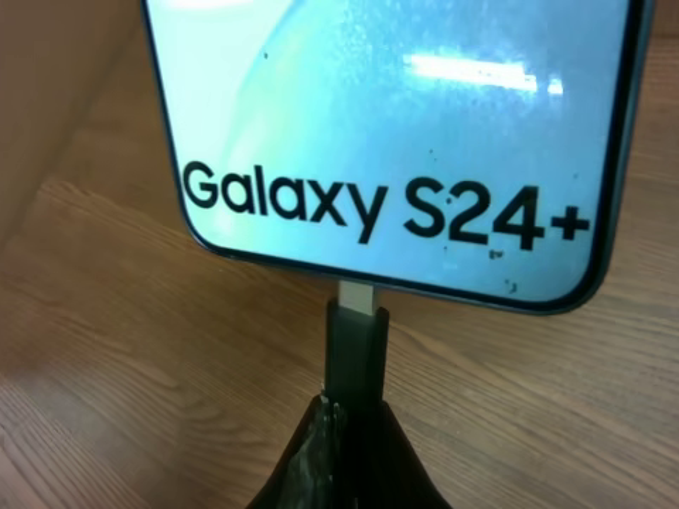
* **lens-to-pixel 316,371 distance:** 48 centimeters
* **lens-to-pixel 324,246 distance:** 8 centimeters
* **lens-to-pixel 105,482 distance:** 54 centimeters
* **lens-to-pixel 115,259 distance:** 66 centimeters
